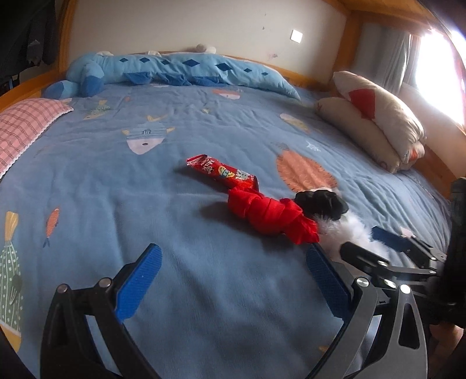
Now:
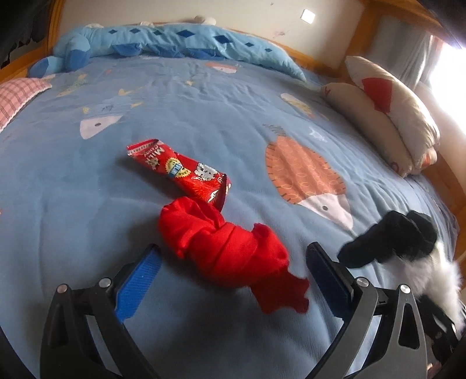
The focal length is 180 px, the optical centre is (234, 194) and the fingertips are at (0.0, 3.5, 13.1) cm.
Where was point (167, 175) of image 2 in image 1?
[219, 177]
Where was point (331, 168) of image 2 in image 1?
[325, 170]
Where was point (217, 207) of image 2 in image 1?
[257, 191]
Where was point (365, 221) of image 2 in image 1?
[355, 204]
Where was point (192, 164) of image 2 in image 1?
[234, 170]
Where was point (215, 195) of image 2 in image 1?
[252, 187]
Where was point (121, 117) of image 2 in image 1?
[163, 139]
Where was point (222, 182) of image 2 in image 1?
[254, 180]
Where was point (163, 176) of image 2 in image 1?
[214, 178]
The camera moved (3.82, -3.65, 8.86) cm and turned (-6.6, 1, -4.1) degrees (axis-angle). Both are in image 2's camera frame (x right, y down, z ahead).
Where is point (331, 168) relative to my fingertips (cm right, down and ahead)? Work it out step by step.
Match in image 1: (325, 170)
Lens distortion: too large to triangulate
Depth ≈ 26.9 cm
Right of the camera ≈ 16.5 cm
Down from the camera ≈ -4.5 cm
From the fingertips = (right, down, depth) − fingertips = (16.5, -4.5, 26.9) − (0.0, 3.5, 13.1) = (16.5, -8.0, 13.8) cm
Would closing now pinch that exact spot? no
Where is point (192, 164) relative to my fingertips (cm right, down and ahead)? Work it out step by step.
Match in image 1: (234, 170)
Lens distortion: small
Corrected for the turn = (234, 170) rotated by (6.6, -1, 4.1) degrees = (233, 148)
Parallax in x = 233 − 192 = 41 px
Pixels from centre = 233 − 234 = -1 px
Depth = (focal length × move right − pixels from centre × move ahead) / parallax = (180 × 3.82 − (-1) × 8.86) / 41 = (687.6 − (-8.86)) / 41 = 696.46 / 41 = 17.0 cm
Right of the camera = (x − centre x) × depth / focal length = (192 − 234) × 17.0 / 180 = -4.0 cm
Down from the camera = (y − centre y) × depth / focal length = (164 − 194) × 17.0 / 180 = -2.8 cm
From the fingertips = (right, down, depth) − fingertips = (-4.0, -2.8, 17.0) − (0.0, 3.5, 13.1) = (-4.0, -6.3, 3.9) cm
Would closing now pinch that exact spot? no
